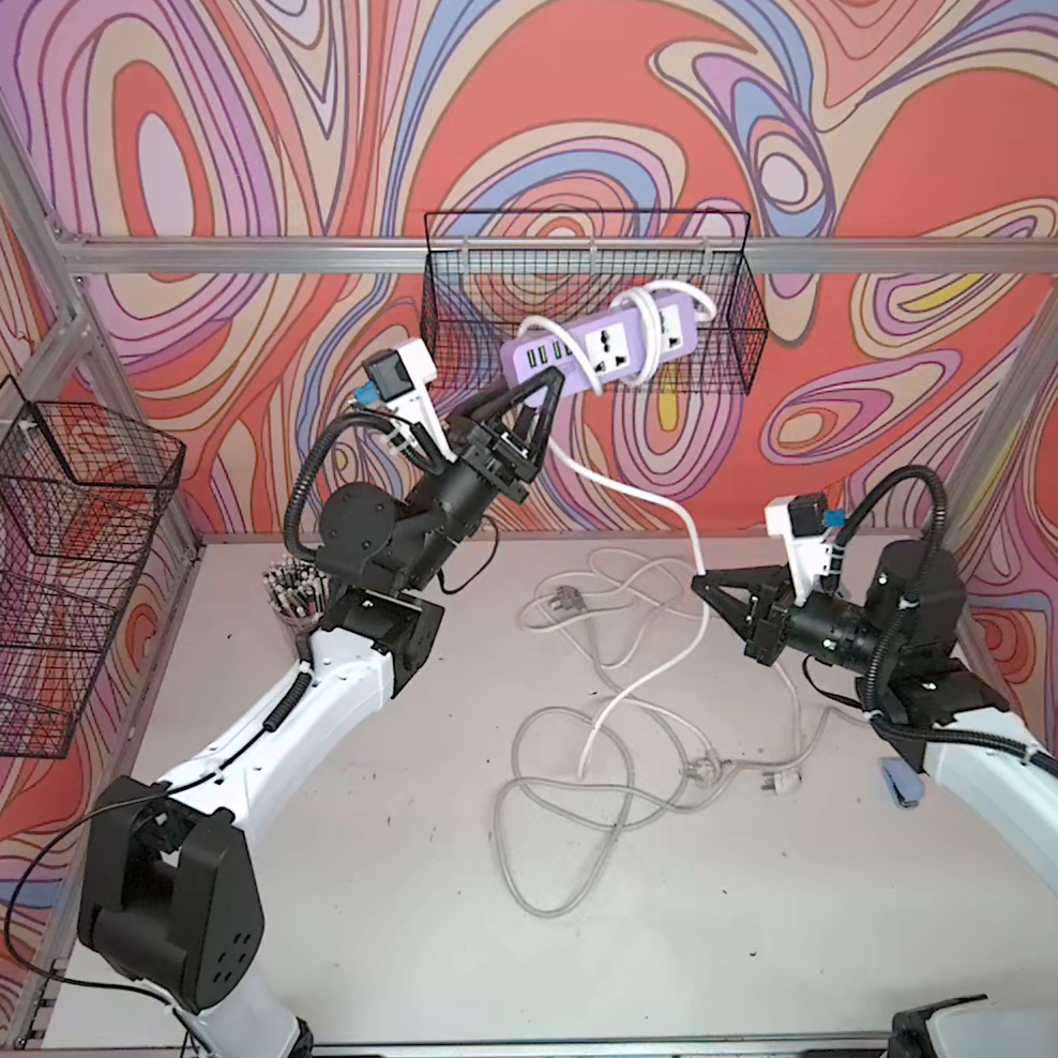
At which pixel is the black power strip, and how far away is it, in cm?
(619, 727), 101.2 cm
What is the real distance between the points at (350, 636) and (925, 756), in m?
0.445
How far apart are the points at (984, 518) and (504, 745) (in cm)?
77.9
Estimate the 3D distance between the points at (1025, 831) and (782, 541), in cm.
28.1
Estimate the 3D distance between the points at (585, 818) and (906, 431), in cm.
72.3
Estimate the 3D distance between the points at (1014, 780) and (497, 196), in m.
0.774
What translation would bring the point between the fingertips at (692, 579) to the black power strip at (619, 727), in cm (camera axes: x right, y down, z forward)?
-4.2, 18.0, 25.3
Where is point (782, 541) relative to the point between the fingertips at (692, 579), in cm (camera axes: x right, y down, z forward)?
6.0, -2.9, -8.6
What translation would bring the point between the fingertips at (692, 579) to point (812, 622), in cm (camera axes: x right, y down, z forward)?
9.0, 4.1, -7.4
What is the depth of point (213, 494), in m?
1.197
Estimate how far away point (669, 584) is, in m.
1.155
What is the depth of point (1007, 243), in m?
0.922
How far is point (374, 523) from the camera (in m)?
0.541
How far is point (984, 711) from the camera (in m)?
0.587
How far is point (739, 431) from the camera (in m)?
1.126
